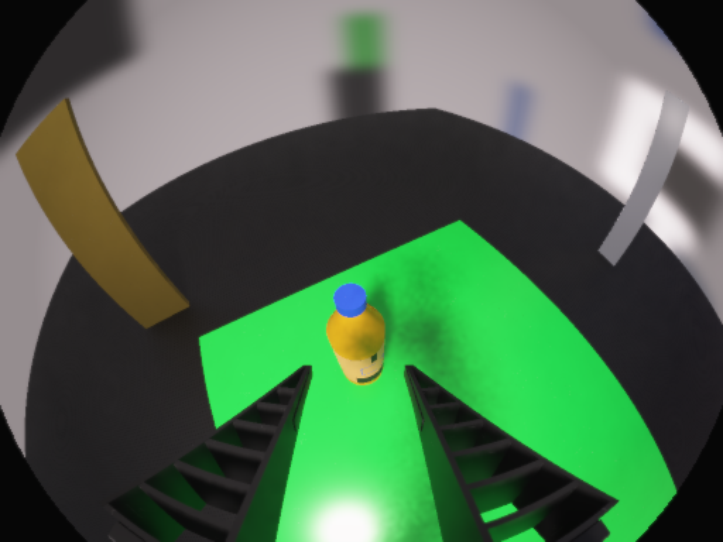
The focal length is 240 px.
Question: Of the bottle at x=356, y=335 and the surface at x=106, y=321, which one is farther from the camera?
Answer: The surface at x=106, y=321 lies farther out.

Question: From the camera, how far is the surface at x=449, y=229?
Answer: It's about 57.5 centimeters away.

